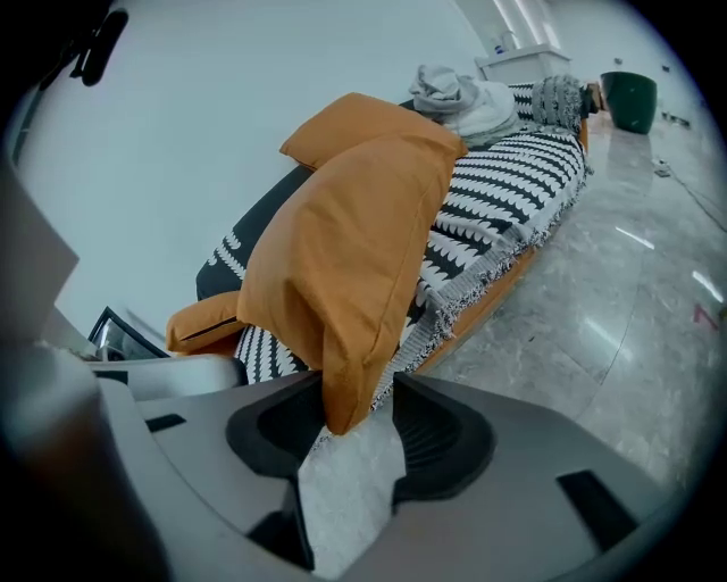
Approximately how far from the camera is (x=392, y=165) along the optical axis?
0.139 m

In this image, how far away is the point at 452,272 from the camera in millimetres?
242

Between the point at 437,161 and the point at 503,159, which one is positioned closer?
the point at 437,161

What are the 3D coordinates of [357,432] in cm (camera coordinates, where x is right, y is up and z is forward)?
(-3.0, -49.1, 48.7)

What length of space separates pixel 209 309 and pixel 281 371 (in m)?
0.354

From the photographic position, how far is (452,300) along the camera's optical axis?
0.727 ft

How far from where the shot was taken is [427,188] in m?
0.191

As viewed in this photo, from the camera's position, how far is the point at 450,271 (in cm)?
24.4

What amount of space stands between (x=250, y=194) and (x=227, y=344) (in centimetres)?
58.4

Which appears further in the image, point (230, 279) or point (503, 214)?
point (230, 279)

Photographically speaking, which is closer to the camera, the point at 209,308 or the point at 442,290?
the point at 442,290

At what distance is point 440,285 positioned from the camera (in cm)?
23.7

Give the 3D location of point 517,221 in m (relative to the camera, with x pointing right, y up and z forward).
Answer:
(0.255, 0.115, 0.222)

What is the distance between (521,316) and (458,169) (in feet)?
1.617

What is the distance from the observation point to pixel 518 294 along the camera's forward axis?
1.570ft

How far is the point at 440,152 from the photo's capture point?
224 millimetres

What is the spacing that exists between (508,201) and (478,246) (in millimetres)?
130

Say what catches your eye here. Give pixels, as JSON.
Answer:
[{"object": "cushion", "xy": [352, 240]}]
